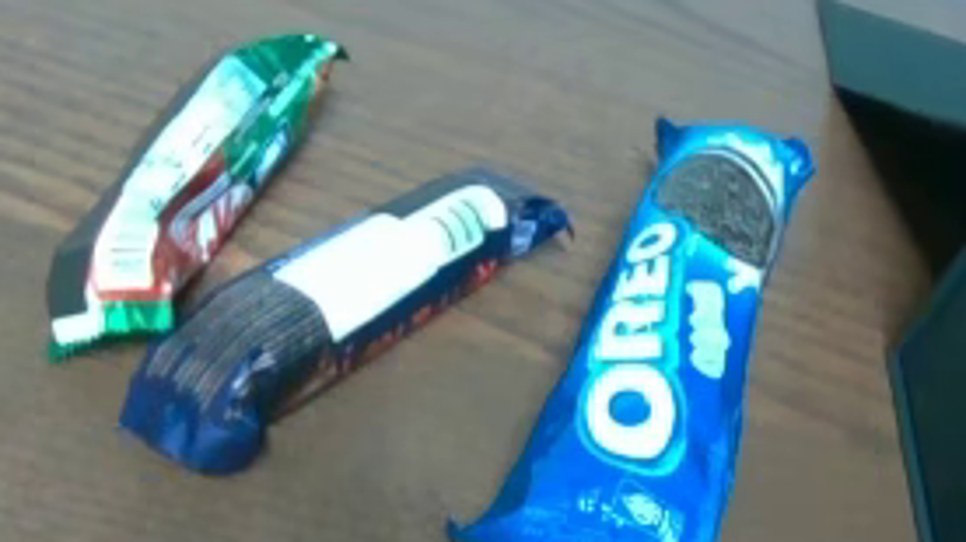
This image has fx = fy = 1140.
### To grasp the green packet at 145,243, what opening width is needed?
32 millimeters

